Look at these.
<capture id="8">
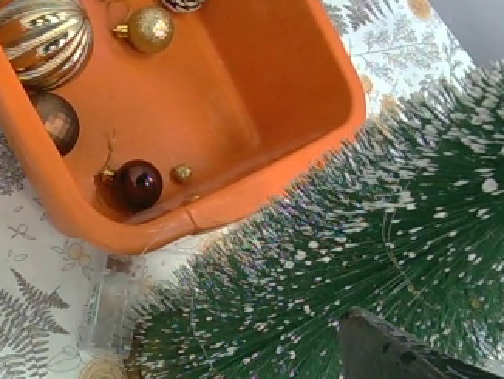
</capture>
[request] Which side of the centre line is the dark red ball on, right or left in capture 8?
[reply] left
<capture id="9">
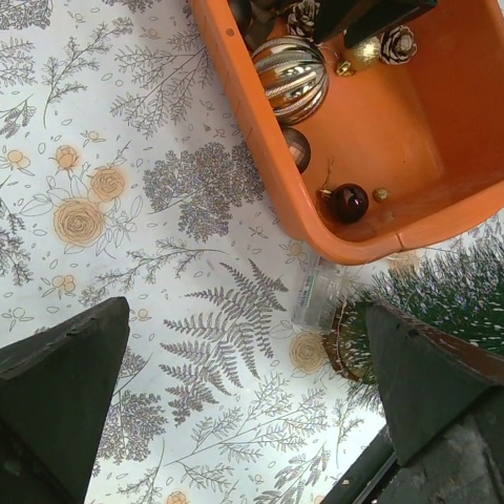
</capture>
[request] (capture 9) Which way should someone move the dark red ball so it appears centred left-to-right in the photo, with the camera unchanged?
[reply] left
